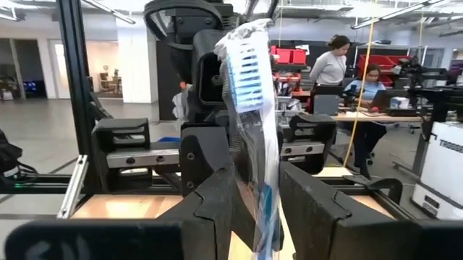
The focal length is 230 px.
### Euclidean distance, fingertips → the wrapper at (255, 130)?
From the fingertips, the distance to the wrapper at (255, 130) comes to 2.0 centimeters.

